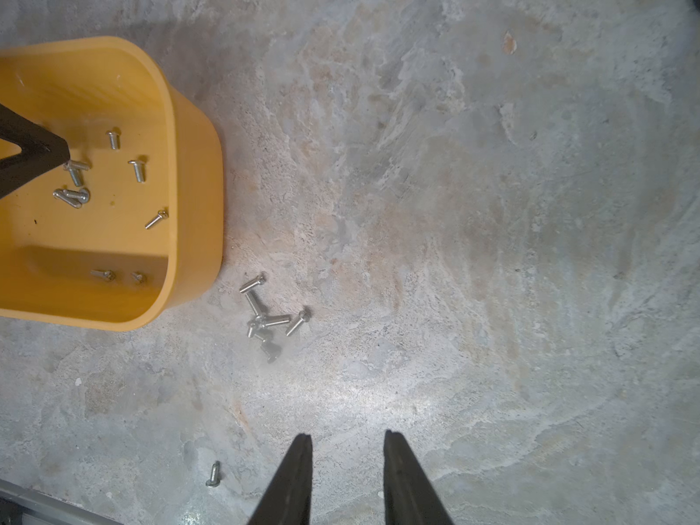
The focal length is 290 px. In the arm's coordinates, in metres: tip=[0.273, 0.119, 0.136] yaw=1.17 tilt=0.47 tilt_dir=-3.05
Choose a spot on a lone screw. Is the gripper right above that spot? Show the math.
Lone screw: at (212, 476)
Where the gripper would land: (390, 341)
Gap right in the image ≈ -0.156 m
Gap up in the image ≈ -0.125 m
Image right, in the arm's axes = (cos(yaw), sin(yaw)) = (cos(1.17), sin(1.17)) = (0.390, 0.921)
Image up, in the arm's axes = (-sin(yaw), cos(yaw)) = (-0.921, 0.390)
Move = gap right * image right + gap up * image up = -0.156 * (0.390, 0.921) + (-0.125) * (-0.921, 0.390) = (0.054, -0.192) m
Target = tip + move = (0.273, 0.119) + (0.054, -0.192) = (0.327, -0.073) m
Distance to move = sqrt(0.054^2 + (-0.192)^2) = 0.199 m
Lined up (within 0.02 m)? 0.199 >= 0.02, so no
